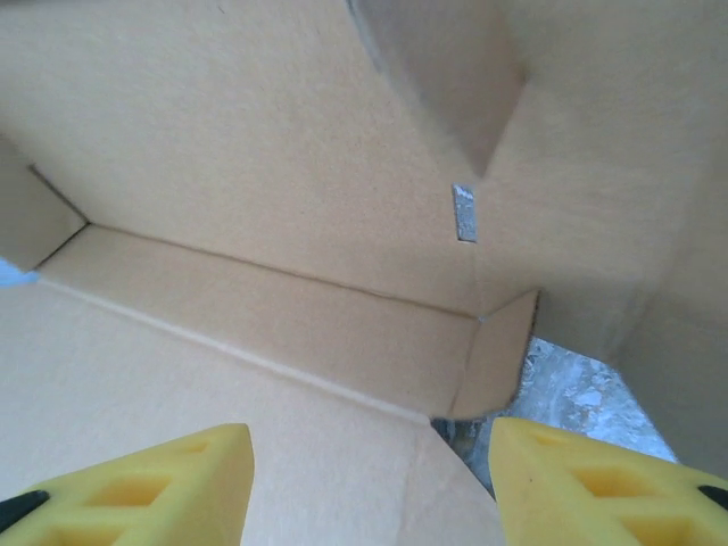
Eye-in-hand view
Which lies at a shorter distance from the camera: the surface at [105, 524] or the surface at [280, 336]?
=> surface at [105, 524]
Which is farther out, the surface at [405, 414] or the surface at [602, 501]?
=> surface at [405, 414]
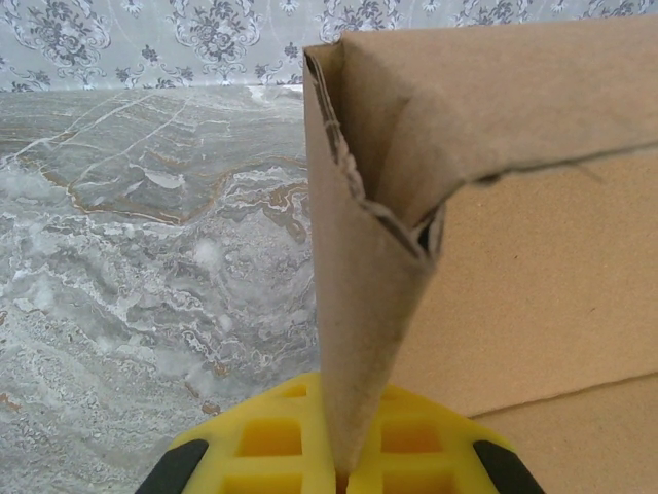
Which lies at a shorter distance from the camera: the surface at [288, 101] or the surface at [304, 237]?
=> surface at [304, 237]
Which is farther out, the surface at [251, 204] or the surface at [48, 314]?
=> surface at [251, 204]
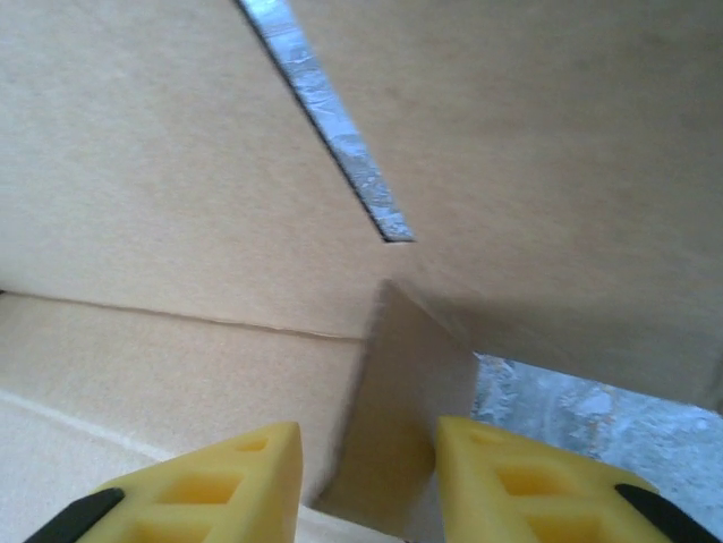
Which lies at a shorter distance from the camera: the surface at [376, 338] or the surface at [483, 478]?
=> surface at [483, 478]
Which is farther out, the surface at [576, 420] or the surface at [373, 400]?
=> surface at [576, 420]
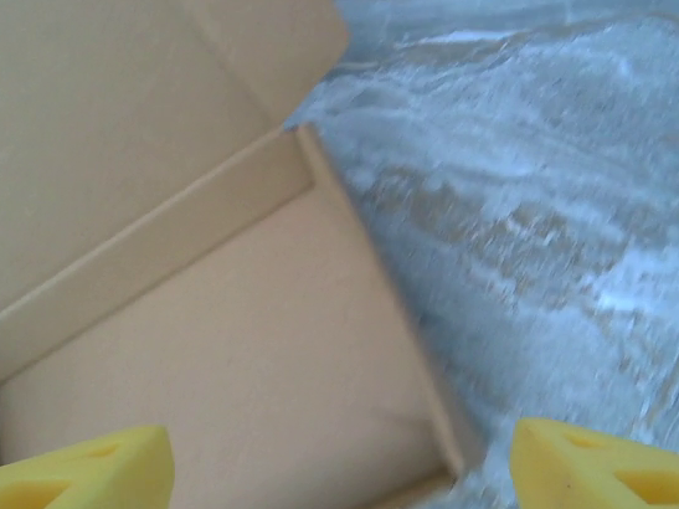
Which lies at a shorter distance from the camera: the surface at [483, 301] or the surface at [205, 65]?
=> surface at [205, 65]
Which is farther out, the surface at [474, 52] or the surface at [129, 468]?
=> surface at [474, 52]
